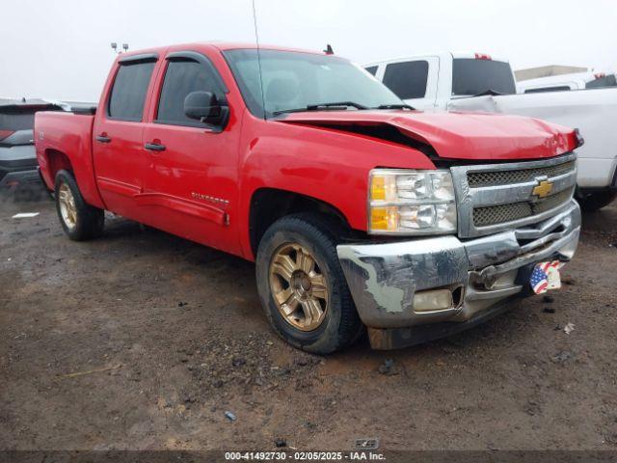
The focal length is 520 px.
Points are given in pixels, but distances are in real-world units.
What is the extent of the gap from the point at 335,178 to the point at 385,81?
4878mm

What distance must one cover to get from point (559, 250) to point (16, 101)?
8.40m

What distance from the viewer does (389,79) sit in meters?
7.14

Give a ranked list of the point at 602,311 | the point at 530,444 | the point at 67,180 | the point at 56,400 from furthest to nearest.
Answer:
the point at 67,180, the point at 602,311, the point at 56,400, the point at 530,444

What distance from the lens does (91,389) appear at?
9.29 ft

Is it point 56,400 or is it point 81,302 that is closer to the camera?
point 56,400

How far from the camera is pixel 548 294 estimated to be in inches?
154

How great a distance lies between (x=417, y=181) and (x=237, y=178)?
1265 mm

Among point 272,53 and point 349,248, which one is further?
point 272,53

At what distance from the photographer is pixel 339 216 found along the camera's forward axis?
279 centimetres

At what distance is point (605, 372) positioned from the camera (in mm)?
2822

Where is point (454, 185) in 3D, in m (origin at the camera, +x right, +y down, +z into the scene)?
(0.72, -0.22, 2.57)

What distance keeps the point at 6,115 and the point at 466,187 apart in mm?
7944

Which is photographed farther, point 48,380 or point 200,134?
point 200,134

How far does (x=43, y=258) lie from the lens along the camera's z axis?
532 cm

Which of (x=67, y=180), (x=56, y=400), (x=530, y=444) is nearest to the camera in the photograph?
(x=530, y=444)

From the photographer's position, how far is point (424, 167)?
254 centimetres

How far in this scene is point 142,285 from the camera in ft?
14.5

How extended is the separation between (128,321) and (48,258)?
2.16 metres

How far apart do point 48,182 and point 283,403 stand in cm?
478

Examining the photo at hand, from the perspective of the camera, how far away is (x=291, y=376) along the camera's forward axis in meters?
2.91

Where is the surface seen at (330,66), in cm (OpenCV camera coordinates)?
(17, -132, 418)

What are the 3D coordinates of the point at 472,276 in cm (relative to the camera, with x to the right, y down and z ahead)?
(82, 22, 262)
